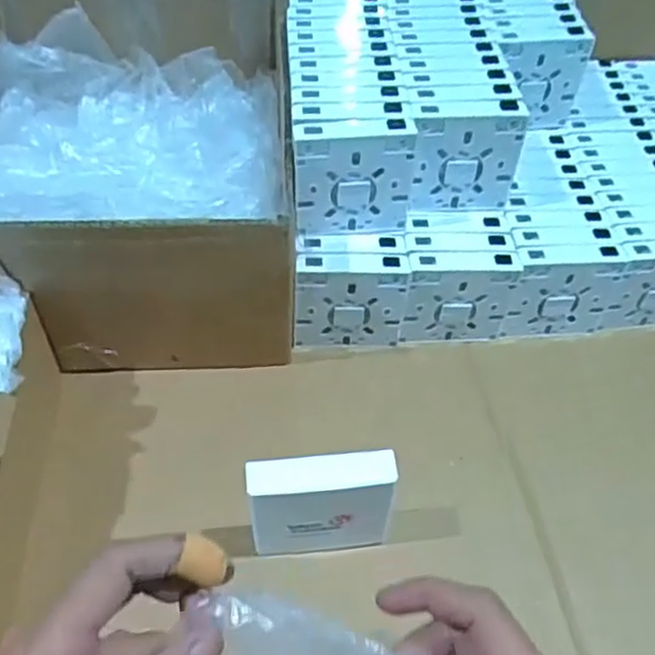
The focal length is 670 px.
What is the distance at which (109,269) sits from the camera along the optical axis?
0.46 metres

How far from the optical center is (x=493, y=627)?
259 millimetres

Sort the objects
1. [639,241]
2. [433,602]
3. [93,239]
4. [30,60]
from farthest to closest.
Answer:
[30,60] → [639,241] → [93,239] → [433,602]

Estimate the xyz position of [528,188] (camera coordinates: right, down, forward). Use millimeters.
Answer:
(172, -118, 569)

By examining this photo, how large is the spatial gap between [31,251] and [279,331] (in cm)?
18.0

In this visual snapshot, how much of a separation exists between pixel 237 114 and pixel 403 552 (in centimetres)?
42.2

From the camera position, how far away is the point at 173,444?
494 millimetres

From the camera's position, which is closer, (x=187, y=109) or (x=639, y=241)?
(x=639, y=241)

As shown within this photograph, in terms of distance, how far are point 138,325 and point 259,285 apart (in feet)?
0.33

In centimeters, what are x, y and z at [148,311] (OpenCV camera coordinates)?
(-13.1, -1.2, 49.0)

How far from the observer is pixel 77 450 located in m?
0.52

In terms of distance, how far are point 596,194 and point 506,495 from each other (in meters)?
0.27

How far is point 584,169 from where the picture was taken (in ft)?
1.94

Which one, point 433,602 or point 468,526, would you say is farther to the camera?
point 468,526

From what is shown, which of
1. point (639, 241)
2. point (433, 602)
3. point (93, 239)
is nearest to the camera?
point (433, 602)

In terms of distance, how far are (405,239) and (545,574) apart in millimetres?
259

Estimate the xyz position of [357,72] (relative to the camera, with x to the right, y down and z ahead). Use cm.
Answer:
(2.3, -19.5, 51.0)

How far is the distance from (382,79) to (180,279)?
215 millimetres

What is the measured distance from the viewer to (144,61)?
644 millimetres

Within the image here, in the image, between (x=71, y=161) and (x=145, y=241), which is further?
(x=71, y=161)

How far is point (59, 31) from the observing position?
0.62 m

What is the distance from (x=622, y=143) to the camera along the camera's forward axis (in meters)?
0.62

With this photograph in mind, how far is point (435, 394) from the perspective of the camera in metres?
0.53
